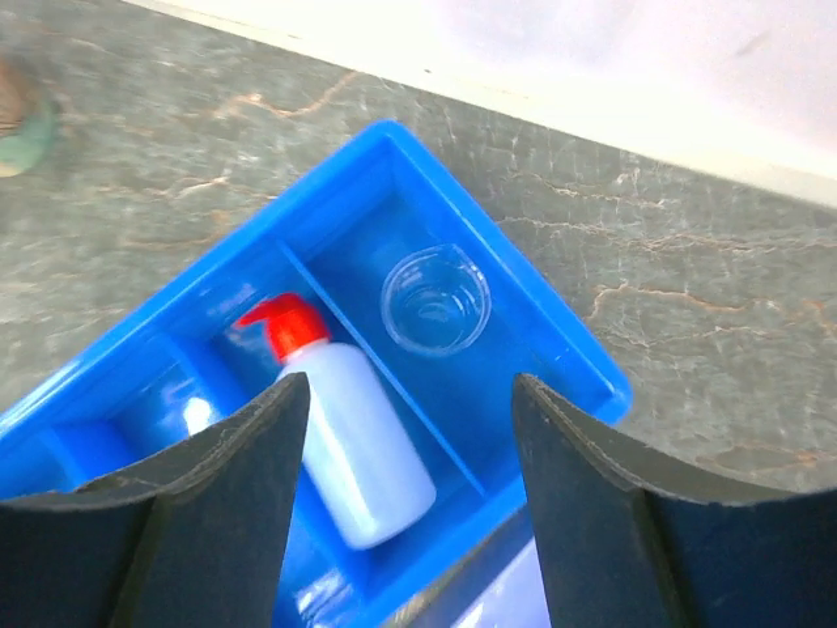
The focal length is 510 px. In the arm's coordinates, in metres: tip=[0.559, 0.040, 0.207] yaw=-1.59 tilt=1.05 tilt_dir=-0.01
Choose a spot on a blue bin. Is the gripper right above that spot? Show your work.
Blue bin: at (158, 353)
Spot straight below the gripper: (413, 397)
Offset right in the picture ≈ -0.150 m
Offset up in the picture ≈ 0.026 m
Picture right, in the arm's axes = (cos(yaw), sin(yaw)) = (cos(-1.59), sin(-1.59)) = (-0.019, -1.000)
Picture up, in the arm's axes = (-sin(yaw), cos(yaw)) = (1.000, -0.019)
Move = offset right × picture right + offset up × picture up = -0.150 × (-0.019, -1.000) + 0.026 × (1.000, -0.019) = (0.029, 0.150) m
New position = tip + move = (0.559, 0.040) + (0.029, 0.150) = (0.588, 0.190) m
Length of the move = √(0.029² + 0.150²) = 0.153 m
Lined up (within 0.02 m)? 0.153 ≥ 0.02, so no
